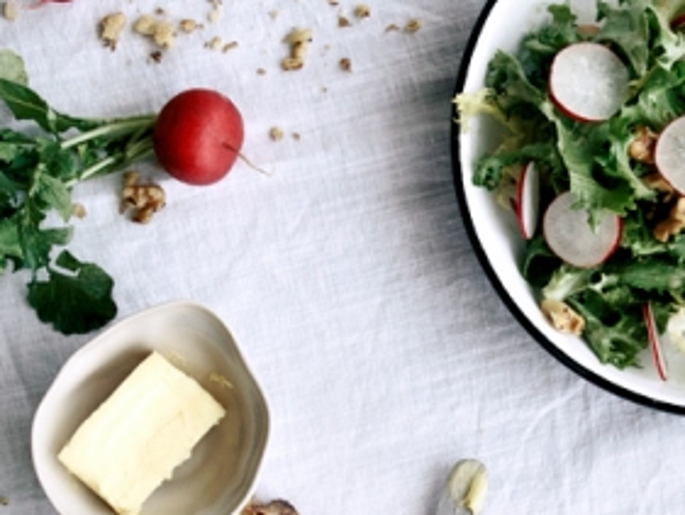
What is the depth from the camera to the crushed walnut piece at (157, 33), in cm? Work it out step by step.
Edges: (137, 17), (173, 43)
Real size across the view ≈ 1.9 cm
Size in the image = √((173 − 137)² + (43 − 17)²) = 44 px
Focal length ≈ 2420 px
Depth = focal length × real size ÷ size in the image = 2420 × 1.9 ÷ 44 = 104.5 cm
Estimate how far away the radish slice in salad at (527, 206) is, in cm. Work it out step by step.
Edges: (528, 163), (528, 240)
Real size across the view ≈ 3.2 cm
Size in the image = 240 − 163 = 77 px
Depth = focal length × real size ÷ size in the image = 2420 × 3.2 ÷ 77 = 100.6 cm
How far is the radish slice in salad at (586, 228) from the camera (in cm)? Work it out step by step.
Edges: (544, 213), (618, 246)
Real size across the view ≈ 3.4 cm
Size in the image = √((618 − 544)² + (246 − 213)²) = 81 px
Depth = focal length × real size ÷ size in the image = 2420 × 3.4 ÷ 81 = 101.6 cm
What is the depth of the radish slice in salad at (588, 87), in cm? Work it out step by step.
Edges: (588, 41), (588, 122)
Real size across the view ≈ 3.3 cm
Size in the image = 122 − 41 = 81 px
Depth = focal length × real size ÷ size in the image = 2420 × 3.3 ÷ 81 = 98.6 cm
